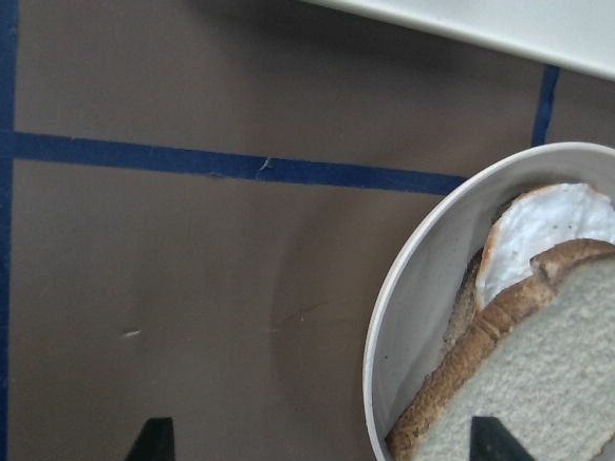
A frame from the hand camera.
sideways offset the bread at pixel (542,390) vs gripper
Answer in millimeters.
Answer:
right by 110 mm
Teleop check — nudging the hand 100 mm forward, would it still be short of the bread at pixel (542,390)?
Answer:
no
